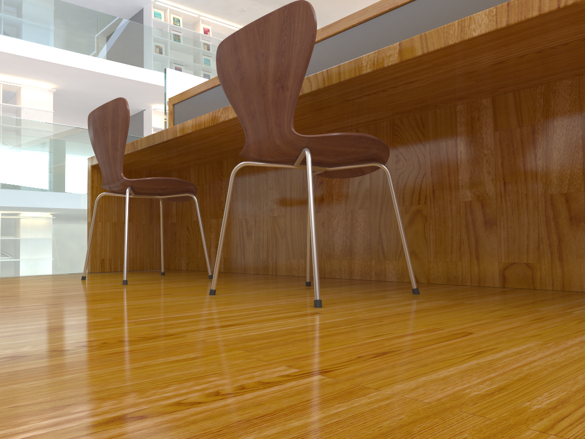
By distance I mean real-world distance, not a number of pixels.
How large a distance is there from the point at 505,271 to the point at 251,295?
28.7 inches

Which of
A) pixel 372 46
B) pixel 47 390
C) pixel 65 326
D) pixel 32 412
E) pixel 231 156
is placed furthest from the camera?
pixel 231 156

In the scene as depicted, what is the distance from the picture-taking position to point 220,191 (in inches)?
100

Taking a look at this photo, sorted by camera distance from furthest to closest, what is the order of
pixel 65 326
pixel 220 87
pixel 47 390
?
pixel 220 87, pixel 65 326, pixel 47 390

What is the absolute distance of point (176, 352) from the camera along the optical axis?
0.64 metres

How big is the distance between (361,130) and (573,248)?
0.83 meters

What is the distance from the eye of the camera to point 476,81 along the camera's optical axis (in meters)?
1.34

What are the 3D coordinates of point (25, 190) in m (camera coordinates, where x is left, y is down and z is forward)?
(1.30, -0.14, 2.47)

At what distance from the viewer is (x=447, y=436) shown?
13.8 inches

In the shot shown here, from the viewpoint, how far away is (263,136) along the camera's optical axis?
128 cm

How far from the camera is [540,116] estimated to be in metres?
1.39

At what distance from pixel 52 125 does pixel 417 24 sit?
1.86 meters

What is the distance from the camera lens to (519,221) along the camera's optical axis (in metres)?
1.43

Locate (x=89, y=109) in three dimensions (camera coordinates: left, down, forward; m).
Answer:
(3.85, -2.09, 9.64)

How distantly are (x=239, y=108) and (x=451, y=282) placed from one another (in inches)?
32.9

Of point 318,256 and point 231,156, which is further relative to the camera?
point 231,156

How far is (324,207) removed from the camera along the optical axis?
1995 mm

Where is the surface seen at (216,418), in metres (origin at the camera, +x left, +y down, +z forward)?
(0.06, 0.16, 0.40)

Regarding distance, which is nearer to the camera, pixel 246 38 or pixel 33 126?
pixel 246 38

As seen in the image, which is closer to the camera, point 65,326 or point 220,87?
point 65,326

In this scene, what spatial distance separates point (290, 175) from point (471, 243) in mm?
869

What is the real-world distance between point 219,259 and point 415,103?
0.76m

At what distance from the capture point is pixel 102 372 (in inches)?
21.5
